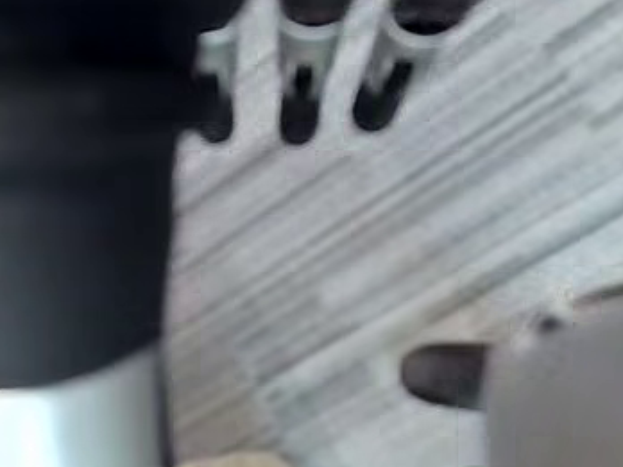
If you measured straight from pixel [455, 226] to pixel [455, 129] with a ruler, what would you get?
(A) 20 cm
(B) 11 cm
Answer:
B
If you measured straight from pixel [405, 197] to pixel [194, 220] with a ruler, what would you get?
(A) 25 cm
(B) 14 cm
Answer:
A
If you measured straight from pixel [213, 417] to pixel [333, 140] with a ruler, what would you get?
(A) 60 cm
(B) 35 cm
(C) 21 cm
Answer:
B
